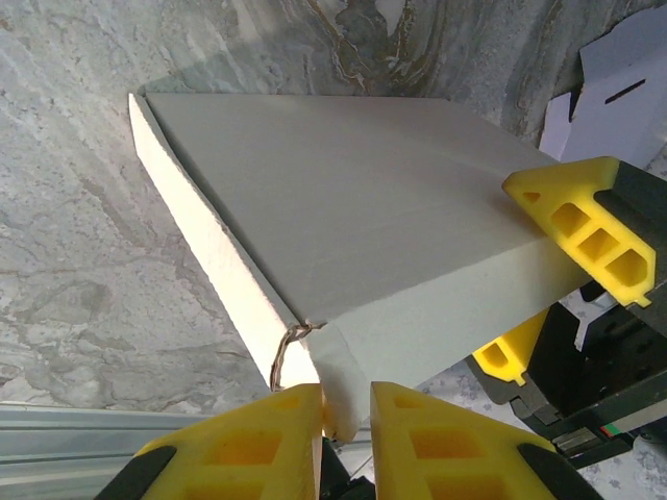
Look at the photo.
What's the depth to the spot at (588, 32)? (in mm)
326 mm
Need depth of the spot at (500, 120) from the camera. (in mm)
329 mm
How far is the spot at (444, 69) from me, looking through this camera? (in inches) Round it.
10 in
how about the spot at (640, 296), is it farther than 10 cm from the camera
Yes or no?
yes
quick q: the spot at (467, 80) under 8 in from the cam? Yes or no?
no
